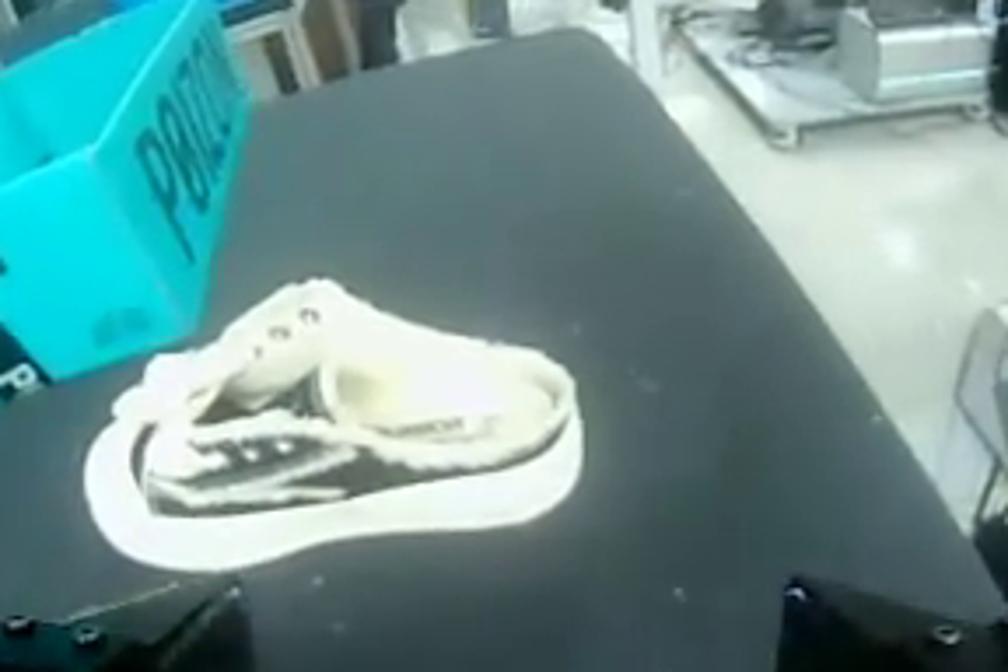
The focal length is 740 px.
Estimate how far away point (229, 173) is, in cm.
63.2
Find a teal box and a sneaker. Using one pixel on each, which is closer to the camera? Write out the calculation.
Teal box: pixel (36, 253), depth ≈ 40.6 cm
Sneaker: pixel (330, 421), depth ≈ 30.4 cm
Comparison: 30.4 < 40.6
Answer: sneaker
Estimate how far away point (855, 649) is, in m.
0.081
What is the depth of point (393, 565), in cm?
33.3
